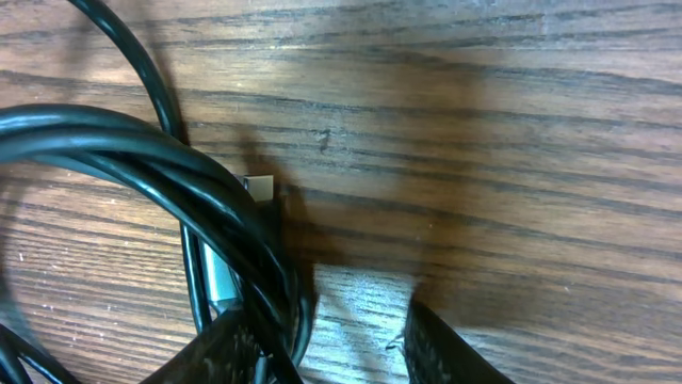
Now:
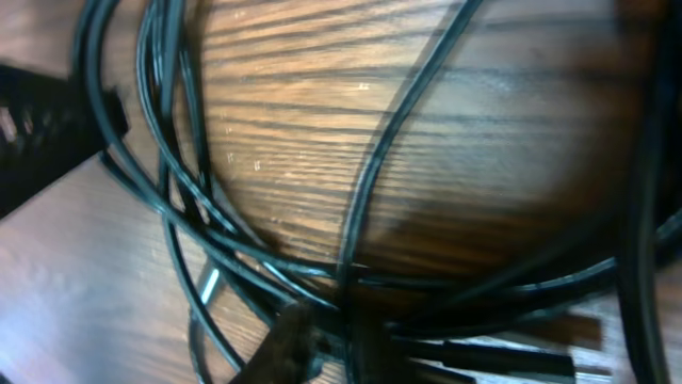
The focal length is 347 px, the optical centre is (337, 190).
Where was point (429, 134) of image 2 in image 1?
[169, 245]
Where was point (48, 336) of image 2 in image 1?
out of view
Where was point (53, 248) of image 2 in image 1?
out of view
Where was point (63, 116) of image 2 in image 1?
moved
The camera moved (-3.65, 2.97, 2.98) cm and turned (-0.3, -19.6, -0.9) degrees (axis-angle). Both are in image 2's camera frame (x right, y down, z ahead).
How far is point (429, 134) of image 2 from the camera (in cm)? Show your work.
Match in image 1: (169, 245)
Lens distortion: small
Without the rotation = (169, 245) rotated by (0.3, 19.6, 0.9) degrees = (298, 236)
Shift in x = 298 - 429 = -131 px
Pixels from centre = 298 - 337 = -39 px
Depth = (focal length × move right - pixels from centre × move ahead) / shift = (347 × (-3.65) - (-39) × 2.98) / (-131) = (-1266.55 - (-116.22)) / (-131) = -1150.33 / (-131) = 8.8 cm
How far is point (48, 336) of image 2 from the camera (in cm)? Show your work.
Match in image 1: out of view, so can't triangulate
Estimated depth ≈ 32.7 cm
